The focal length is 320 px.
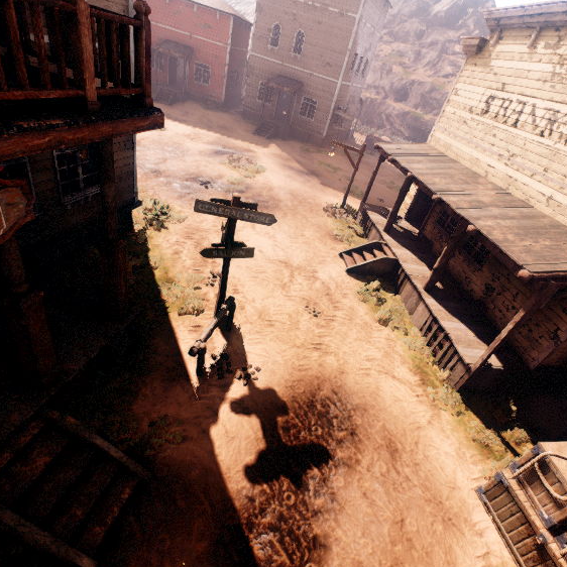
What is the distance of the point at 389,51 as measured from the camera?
156 feet

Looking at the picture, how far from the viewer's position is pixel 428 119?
127 ft

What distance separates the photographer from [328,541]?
511cm

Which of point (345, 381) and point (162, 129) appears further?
point (162, 129)

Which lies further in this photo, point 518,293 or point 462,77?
point 462,77

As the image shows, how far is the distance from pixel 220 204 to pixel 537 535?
7.93 meters

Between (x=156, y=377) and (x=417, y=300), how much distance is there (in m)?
7.89

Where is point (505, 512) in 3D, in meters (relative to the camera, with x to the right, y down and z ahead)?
(4.01, 4.11, 5.65)

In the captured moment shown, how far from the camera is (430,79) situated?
43307mm

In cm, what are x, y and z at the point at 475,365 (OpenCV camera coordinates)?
(469, 201, 767)

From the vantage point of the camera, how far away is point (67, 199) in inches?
306

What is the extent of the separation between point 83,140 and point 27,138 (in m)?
0.62

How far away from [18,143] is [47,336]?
291 cm

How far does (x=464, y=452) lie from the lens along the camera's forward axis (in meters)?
6.91

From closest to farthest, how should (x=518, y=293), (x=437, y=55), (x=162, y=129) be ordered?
(x=518, y=293), (x=162, y=129), (x=437, y=55)

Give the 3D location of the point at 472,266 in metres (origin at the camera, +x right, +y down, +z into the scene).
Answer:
(6.39, -0.56, 10.60)

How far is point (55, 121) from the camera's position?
3.15 meters

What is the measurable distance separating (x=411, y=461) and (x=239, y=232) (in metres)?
9.21

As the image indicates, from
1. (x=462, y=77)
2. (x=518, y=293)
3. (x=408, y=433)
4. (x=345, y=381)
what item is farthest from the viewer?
(x=462, y=77)

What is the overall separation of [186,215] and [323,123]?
18637mm

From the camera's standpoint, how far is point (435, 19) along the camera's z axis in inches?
2016

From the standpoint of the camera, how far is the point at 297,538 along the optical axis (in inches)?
199

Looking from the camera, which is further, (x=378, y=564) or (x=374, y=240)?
(x=374, y=240)
